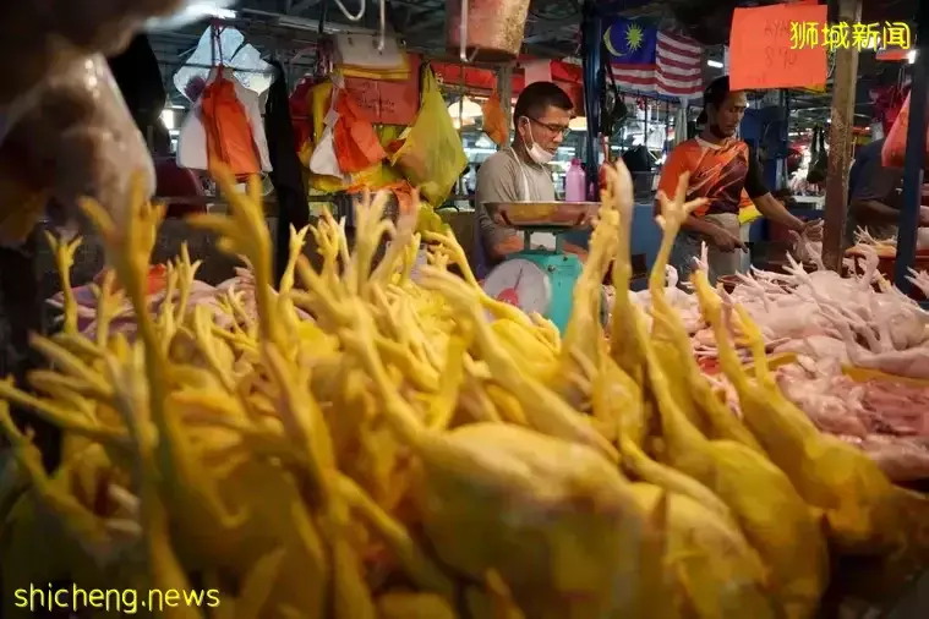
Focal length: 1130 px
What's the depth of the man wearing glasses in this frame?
4.4 m
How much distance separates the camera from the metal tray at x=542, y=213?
3.0 m
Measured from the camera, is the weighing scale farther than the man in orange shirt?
No
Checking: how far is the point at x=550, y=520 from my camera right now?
2.0 m
